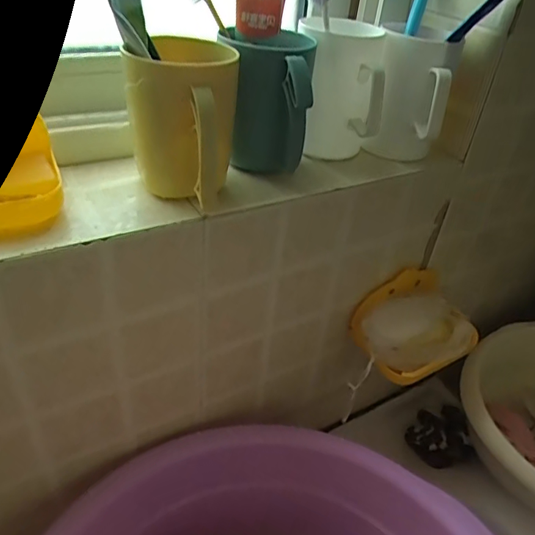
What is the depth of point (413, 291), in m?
0.522
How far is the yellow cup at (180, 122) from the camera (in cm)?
39.7
